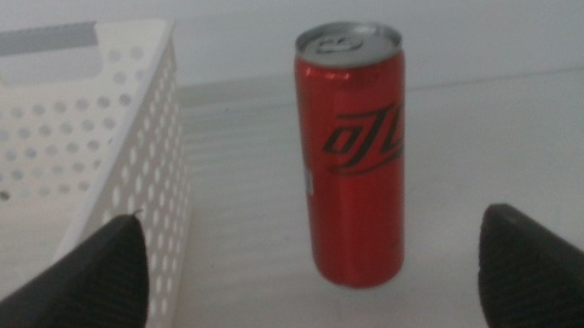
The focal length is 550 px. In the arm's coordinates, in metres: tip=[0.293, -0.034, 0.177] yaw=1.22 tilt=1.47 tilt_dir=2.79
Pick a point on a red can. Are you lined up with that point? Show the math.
Red can: pixel (348, 65)
Going straight down, the gripper lands: below the picture
Error right in the picture: about 0.020 m
Error up in the picture: about 0.141 m
Picture right, in the arm's axes = (cos(yaw), sin(yaw)) = (cos(1.22), sin(1.22)) = (0.344, 0.939)
Picture up, in the arm's axes = (-sin(yaw), cos(yaw)) = (-0.939, 0.344)
Move = error right * picture right + error up * picture up = 0.020 * (0.344, 0.939) + 0.141 * (-0.939, 0.344) = (-0.126, 0.067) m
Goal = tip + move = (0.293, -0.034) + (-0.126, 0.067) = (0.167, 0.033) m
Length of the move = sqrt((-0.126)^2 + 0.067^2) = 0.143 m
Lined up (within 0.02 m)? 0.143 >= 0.02, so no
